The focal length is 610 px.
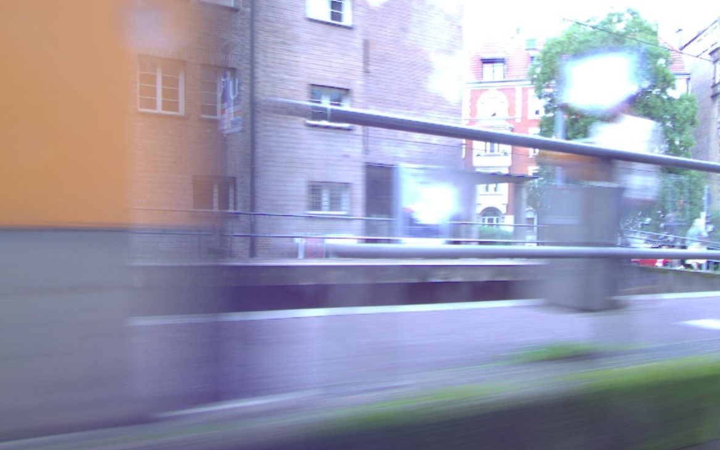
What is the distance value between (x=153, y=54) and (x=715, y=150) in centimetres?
6297

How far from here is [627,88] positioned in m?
4.90

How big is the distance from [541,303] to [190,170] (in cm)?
184

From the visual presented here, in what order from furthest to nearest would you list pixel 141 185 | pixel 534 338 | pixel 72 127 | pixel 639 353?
pixel 534 338
pixel 639 353
pixel 141 185
pixel 72 127

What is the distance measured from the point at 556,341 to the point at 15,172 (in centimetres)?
265

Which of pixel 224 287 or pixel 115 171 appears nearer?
pixel 115 171

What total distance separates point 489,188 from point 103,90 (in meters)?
58.3

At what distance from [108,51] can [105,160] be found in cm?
24

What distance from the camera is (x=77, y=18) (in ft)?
4.37

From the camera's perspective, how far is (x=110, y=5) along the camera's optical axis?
1394 mm

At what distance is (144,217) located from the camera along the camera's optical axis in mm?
1586

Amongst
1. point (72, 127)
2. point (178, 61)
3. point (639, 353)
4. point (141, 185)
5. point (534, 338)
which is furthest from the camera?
point (534, 338)

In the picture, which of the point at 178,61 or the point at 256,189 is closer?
the point at 178,61

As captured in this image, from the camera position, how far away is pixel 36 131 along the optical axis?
1.32 m

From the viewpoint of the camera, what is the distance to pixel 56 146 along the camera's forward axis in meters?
1.29

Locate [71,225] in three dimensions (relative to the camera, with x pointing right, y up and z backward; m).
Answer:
(-0.66, 0.00, -1.36)

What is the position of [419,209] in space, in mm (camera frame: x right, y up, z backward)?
(1388, 349, -14693)

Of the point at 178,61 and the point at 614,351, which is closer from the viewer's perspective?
the point at 178,61

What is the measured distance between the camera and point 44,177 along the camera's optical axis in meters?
1.29

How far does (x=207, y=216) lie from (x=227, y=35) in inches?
19.0

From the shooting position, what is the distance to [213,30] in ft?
5.41

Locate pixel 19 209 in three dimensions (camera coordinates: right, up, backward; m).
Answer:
(-0.72, 0.03, -1.26)

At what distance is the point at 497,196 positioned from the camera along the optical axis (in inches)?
2281
